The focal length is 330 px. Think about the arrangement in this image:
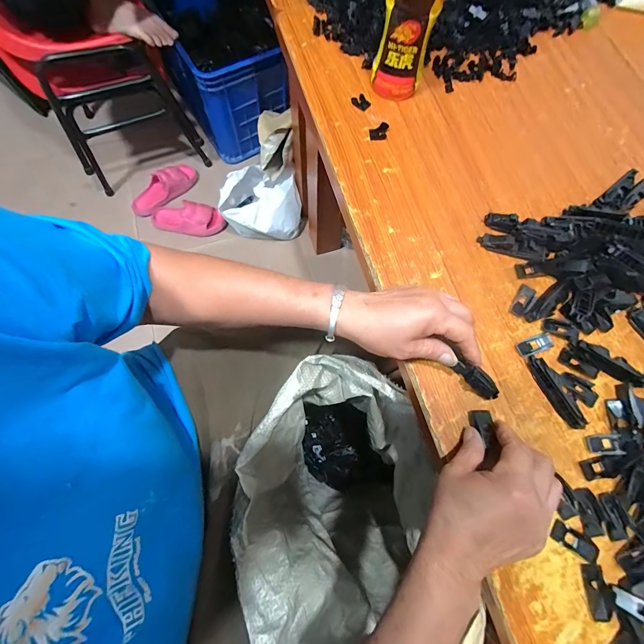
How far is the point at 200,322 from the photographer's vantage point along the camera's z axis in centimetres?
33.3

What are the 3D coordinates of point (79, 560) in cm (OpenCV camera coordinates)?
(-16.4, 16.2, 22.1)

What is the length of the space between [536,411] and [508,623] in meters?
0.19

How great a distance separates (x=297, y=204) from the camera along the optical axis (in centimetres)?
100.2

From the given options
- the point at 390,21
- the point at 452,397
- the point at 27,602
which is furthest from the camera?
the point at 390,21

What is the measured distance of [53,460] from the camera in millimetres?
217

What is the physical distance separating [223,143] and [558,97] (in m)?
0.95

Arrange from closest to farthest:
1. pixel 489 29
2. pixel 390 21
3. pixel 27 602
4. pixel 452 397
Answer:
pixel 27 602 → pixel 452 397 → pixel 390 21 → pixel 489 29

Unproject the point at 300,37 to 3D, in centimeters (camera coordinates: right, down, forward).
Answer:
(-3.3, -43.3, 49.6)

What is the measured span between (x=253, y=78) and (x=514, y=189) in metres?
0.86

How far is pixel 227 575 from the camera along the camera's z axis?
38.7cm

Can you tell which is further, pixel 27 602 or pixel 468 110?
pixel 468 110

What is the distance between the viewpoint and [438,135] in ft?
1.50

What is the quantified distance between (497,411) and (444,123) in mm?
396

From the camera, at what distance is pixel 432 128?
46.0cm

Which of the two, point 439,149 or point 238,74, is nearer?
point 439,149

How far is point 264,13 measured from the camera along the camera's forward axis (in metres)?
0.99

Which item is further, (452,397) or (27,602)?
(452,397)

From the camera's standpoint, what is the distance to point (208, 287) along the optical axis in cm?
32.4

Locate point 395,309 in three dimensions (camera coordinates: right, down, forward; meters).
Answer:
(0.067, -0.012, 0.299)

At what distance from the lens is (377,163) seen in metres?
0.43

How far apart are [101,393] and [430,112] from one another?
20.68 inches

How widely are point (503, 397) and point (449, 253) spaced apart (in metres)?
0.17
